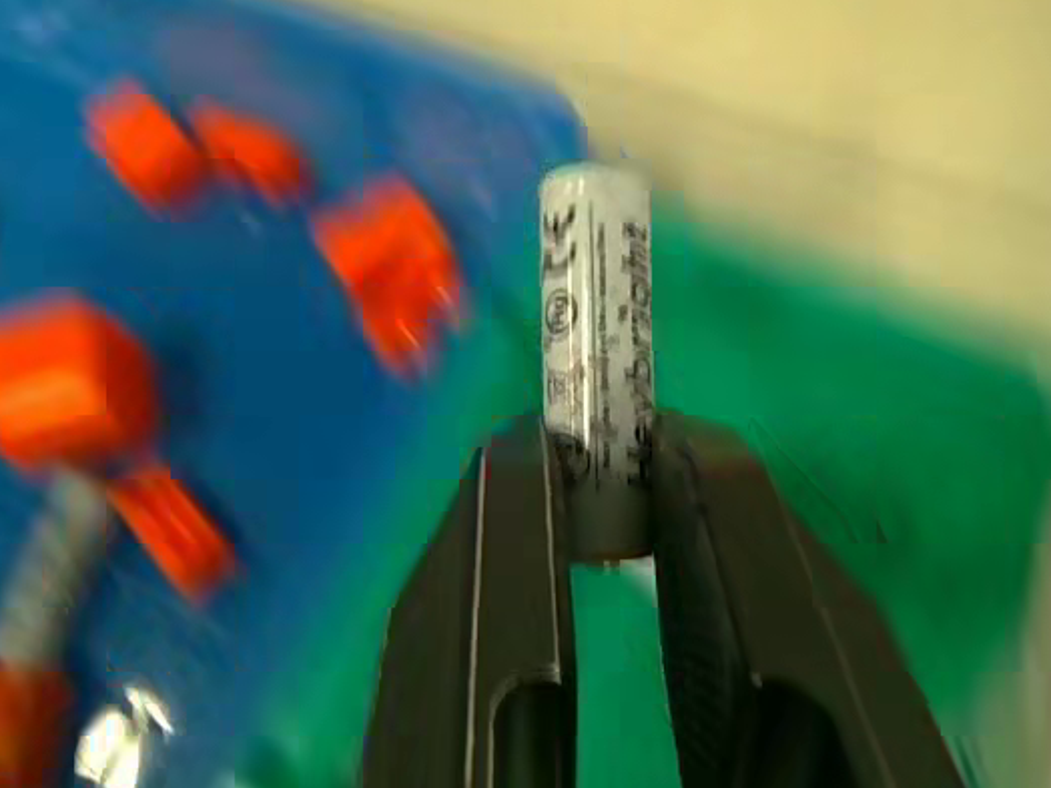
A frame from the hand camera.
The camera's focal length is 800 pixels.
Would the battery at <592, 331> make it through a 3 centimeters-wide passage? Yes
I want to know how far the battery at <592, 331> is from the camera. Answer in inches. 3.7 inches
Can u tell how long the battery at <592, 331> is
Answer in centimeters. 4.9 centimeters
